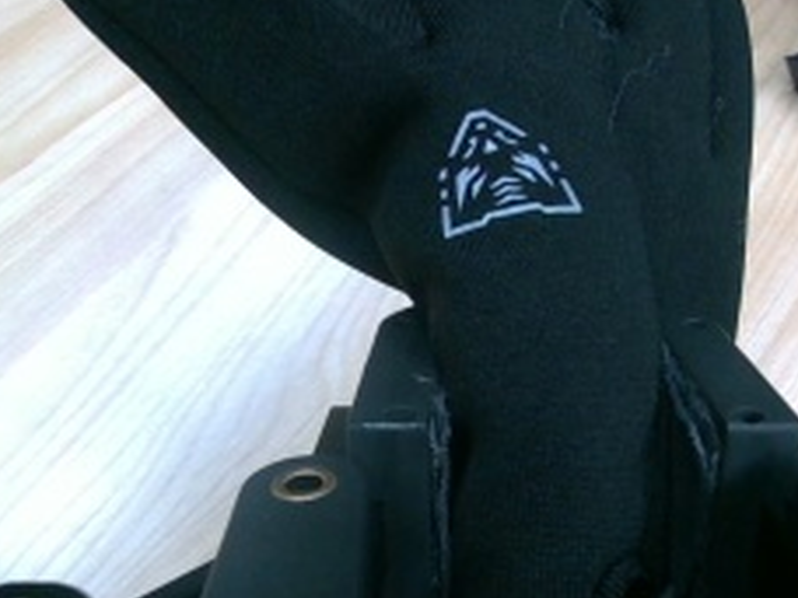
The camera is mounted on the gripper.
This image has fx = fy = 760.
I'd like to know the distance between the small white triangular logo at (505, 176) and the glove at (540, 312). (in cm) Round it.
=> 2 centimetres.
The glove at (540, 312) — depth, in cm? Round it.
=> 9 centimetres.
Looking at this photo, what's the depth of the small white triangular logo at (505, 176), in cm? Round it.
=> 9 centimetres.
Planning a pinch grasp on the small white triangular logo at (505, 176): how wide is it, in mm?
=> 15 millimetres.
